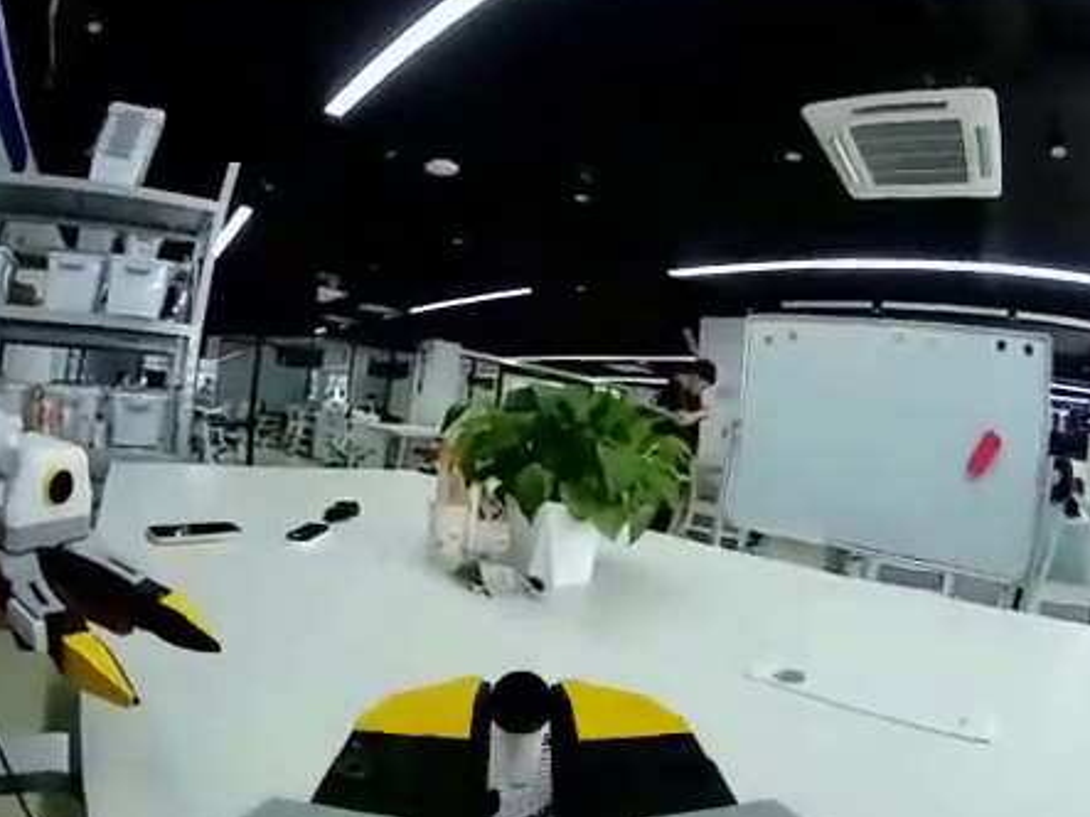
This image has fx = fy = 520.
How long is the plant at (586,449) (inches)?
14.7 in.
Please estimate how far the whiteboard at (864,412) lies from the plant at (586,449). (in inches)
35.8 in.
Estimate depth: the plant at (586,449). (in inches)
27.3 in.
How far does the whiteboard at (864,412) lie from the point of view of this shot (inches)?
42.8 in.
